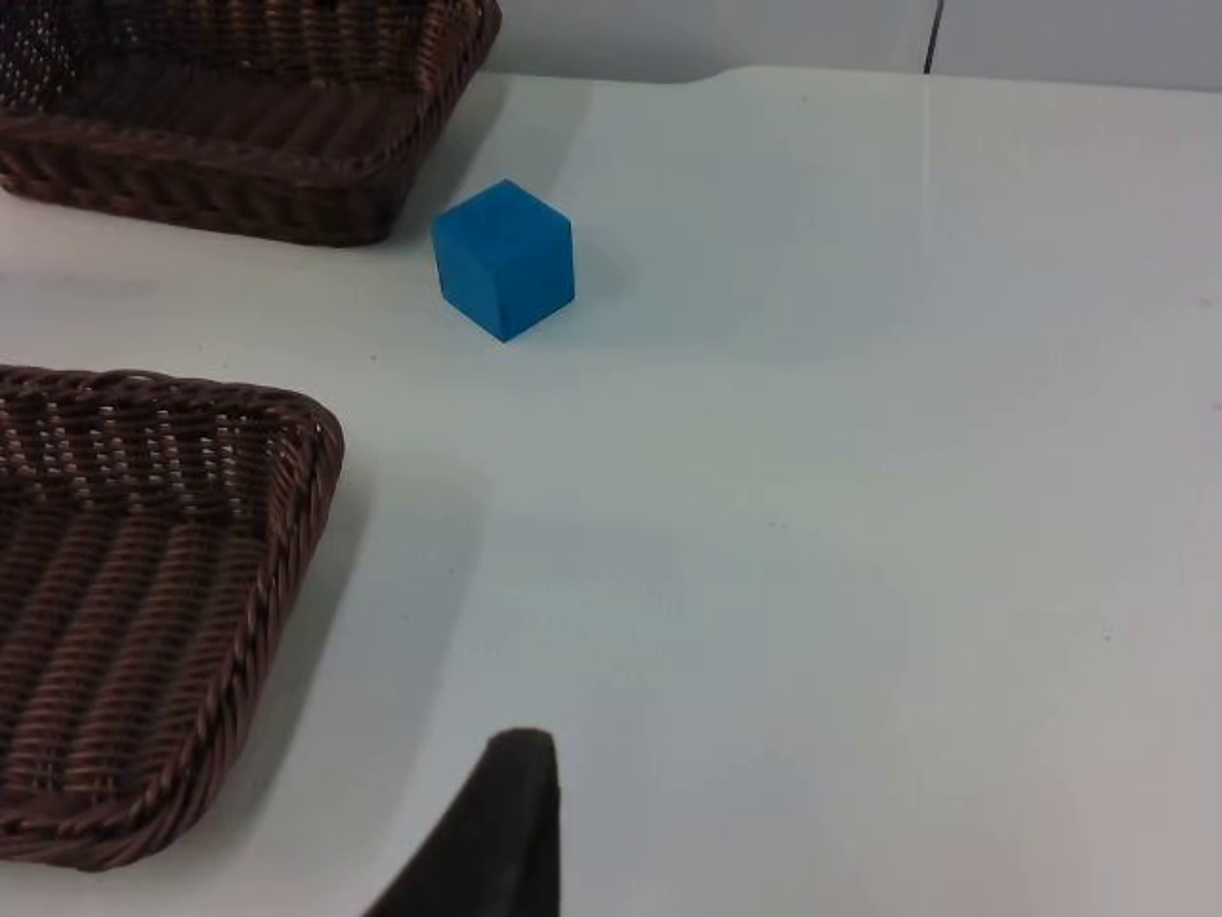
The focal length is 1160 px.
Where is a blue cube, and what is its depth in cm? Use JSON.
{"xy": [506, 258], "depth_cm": 54.0}
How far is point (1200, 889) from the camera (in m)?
0.390
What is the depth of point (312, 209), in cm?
59.1
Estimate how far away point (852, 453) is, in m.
0.521
